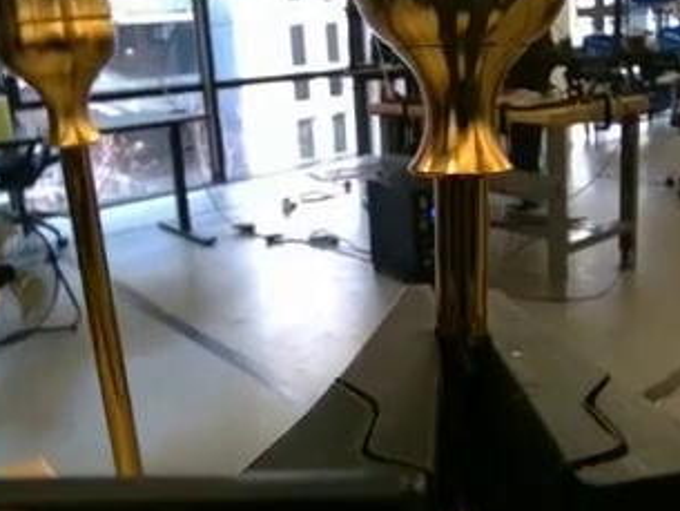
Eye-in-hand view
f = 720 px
measured depth of the surface at 286,199: 515 centimeters
distance camera to the top cup at pixel 458,7: 8 centimeters
the surface at 121,246 distance to camera: 452 centimeters
the surface at 128,208 distance to camera: 499 centimeters
the surface at 589,222 → the top cup at pixel 458,7 length: 361 centimeters
the surface at 391,186 depth from viewpoint: 341 centimeters
